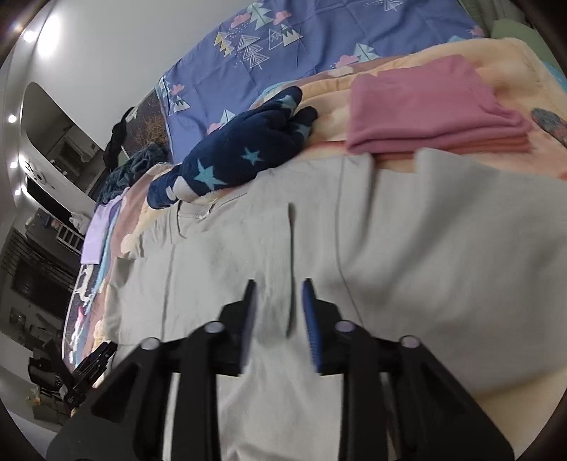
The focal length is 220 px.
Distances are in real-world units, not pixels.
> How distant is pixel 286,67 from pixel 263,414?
It's about 92.0 cm.
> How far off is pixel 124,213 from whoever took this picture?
Pixel 124,213 sits about 64.8 cm away.
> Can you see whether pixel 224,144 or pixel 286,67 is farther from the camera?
The more distant is pixel 286,67.
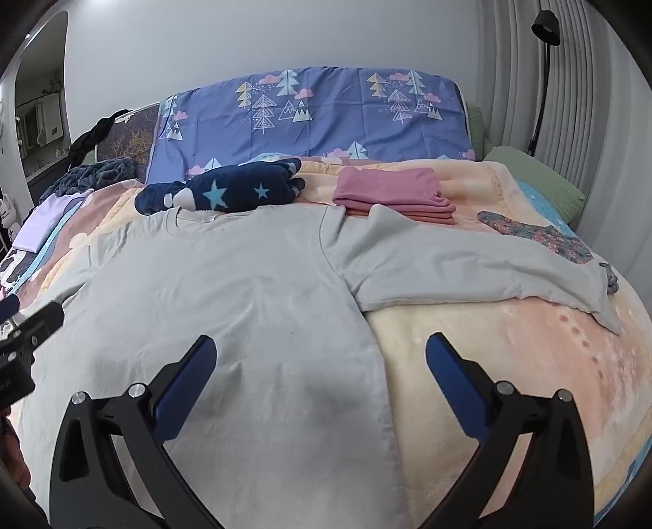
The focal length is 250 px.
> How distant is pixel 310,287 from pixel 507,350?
It's about 21.4 cm.
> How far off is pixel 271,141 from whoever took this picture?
Pixel 271,141 sits about 93.7 cm away.
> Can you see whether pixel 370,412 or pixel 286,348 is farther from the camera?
The more distant is pixel 286,348.
